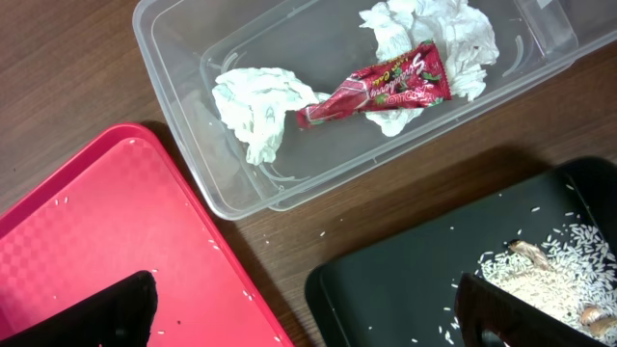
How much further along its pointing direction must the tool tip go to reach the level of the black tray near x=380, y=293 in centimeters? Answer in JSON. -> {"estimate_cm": 15.2}
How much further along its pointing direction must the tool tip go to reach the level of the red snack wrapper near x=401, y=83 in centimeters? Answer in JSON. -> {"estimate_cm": 20.7}
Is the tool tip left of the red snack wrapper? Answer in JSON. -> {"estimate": true}
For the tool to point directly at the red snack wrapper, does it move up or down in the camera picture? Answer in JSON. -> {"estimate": "up"}
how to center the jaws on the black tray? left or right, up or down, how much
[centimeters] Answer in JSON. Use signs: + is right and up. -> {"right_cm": 7.0, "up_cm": -15.8}
